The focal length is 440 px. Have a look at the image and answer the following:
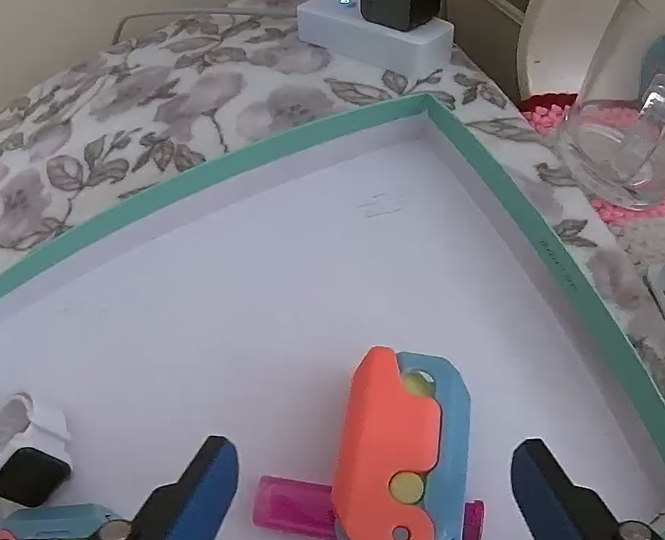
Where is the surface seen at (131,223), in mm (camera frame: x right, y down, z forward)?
(-101, -25, 206)

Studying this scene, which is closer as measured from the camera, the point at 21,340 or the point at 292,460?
the point at 292,460

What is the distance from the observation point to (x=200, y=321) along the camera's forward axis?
189 millimetres

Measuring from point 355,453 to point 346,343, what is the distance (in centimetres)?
5.8

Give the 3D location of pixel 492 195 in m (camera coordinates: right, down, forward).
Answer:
(0.072, -0.035, 0.192)

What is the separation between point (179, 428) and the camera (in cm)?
16.3

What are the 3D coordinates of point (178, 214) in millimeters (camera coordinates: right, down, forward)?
(-78, -29, 214)

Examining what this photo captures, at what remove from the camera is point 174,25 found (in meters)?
0.371

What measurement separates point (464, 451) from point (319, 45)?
0.297 m

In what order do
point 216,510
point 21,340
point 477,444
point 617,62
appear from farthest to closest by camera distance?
point 21,340 → point 617,62 → point 477,444 → point 216,510

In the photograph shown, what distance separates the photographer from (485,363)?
0.163 meters

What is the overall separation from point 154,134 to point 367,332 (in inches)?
7.99

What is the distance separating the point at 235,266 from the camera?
0.202 metres

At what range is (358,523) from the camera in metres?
0.108

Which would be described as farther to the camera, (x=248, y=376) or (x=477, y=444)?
(x=248, y=376)

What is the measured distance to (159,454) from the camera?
0.158 meters

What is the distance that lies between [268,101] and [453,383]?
21.5 centimetres

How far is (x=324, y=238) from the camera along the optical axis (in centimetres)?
20.4

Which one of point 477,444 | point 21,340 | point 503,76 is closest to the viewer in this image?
point 477,444

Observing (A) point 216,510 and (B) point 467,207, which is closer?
(A) point 216,510

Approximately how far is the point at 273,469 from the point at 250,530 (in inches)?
0.98

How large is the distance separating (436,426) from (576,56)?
10.27 inches

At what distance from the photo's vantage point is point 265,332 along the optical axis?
18.2cm
